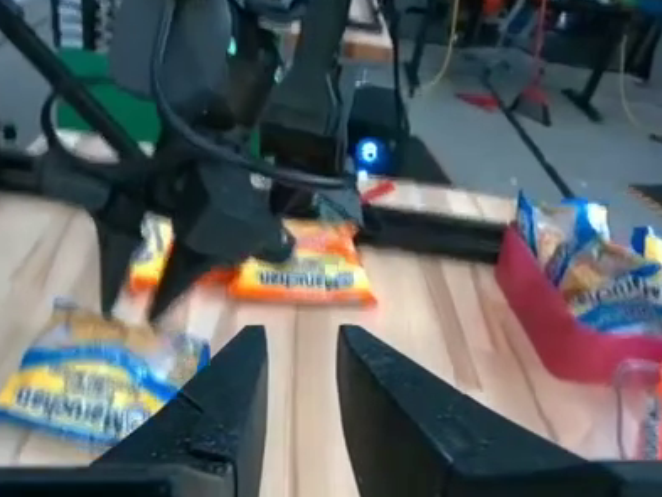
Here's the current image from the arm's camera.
From the viewpoint of this photo, pixel (652, 63) is 493 cm away.
From the viewpoint of this photo, pixel (585, 152) is 363 cm away.
From the viewpoint of this photo, pixel (420, 425) is 7 cm away.
From the viewpoint of this photo, pixel (612, 105) is 460 cm away.
From the viewpoint of this photo, pixel (420, 258) is 65 cm away.
From the viewpoint of this photo, pixel (521, 133) is 371 cm away.
